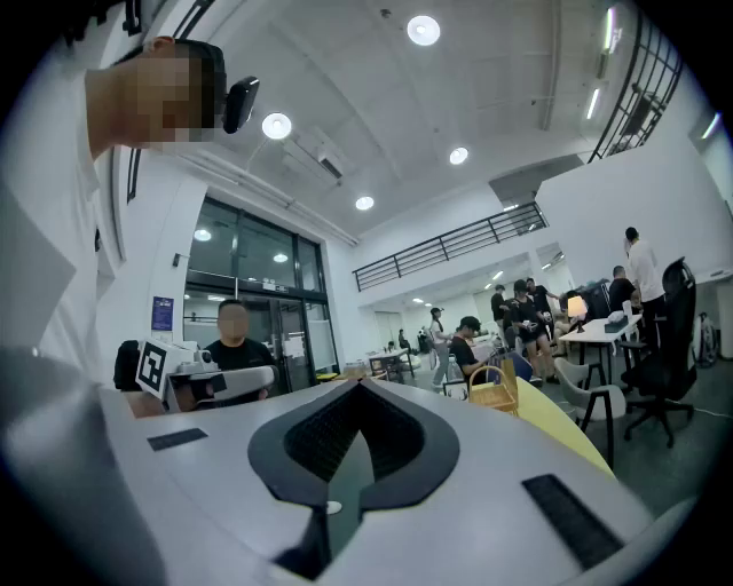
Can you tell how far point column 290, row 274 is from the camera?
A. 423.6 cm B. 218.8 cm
A
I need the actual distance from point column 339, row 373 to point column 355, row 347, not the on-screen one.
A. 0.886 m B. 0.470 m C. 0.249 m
A
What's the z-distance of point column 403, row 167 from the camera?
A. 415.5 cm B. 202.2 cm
A
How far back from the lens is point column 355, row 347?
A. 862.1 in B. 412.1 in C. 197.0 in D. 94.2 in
C
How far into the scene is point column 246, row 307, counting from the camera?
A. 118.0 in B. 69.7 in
A
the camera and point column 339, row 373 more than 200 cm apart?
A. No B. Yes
B
